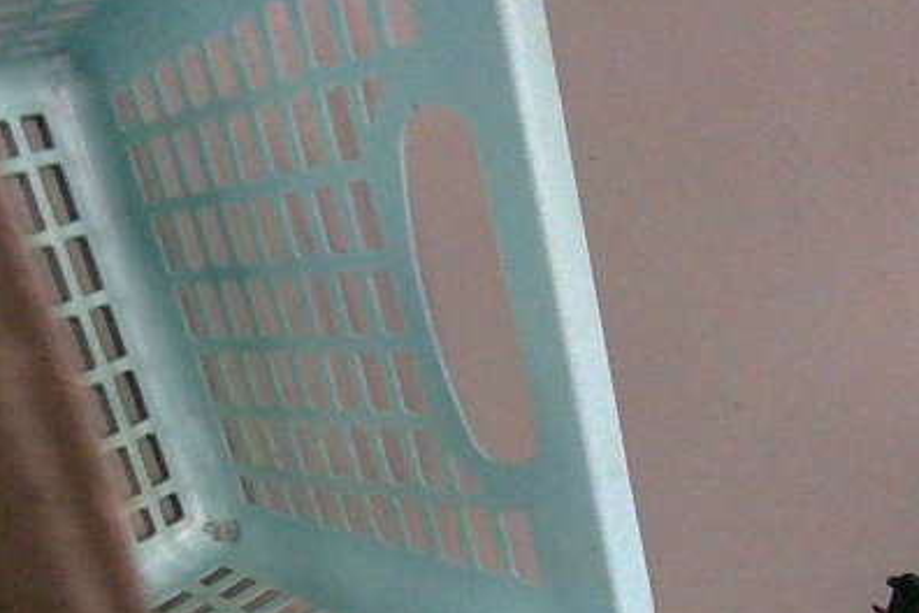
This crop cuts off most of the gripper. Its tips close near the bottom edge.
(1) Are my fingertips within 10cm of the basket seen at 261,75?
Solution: Nope
